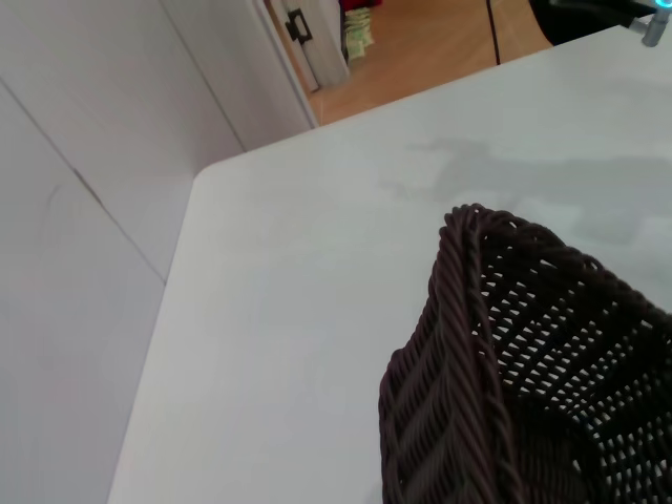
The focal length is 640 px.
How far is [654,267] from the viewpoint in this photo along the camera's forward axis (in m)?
0.48

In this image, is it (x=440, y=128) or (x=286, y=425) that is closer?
(x=286, y=425)

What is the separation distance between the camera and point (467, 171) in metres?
0.65

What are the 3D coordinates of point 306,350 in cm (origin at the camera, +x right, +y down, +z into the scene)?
(-2.1, 8.6, 57.2)

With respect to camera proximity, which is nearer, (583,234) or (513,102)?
(583,234)

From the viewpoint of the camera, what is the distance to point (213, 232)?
76.3cm

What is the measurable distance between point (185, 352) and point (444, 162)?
1.083 feet

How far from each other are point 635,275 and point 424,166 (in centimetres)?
25.9

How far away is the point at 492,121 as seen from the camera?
686 mm

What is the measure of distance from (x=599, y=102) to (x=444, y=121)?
161 mm

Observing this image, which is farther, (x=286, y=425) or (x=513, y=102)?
(x=513, y=102)

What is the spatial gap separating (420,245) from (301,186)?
204 mm

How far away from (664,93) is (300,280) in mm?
389

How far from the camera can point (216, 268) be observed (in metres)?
0.71

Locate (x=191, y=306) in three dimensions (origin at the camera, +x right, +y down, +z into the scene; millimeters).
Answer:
(-147, 55, 685)

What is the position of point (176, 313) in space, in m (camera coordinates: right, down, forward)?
(-0.163, 0.063, 0.687)

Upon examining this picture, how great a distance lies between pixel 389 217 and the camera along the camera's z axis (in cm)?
64.9

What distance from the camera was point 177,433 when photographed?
1.869 ft

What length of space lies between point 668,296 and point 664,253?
0.04 meters

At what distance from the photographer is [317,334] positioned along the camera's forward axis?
580 mm

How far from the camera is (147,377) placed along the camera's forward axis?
63.8cm
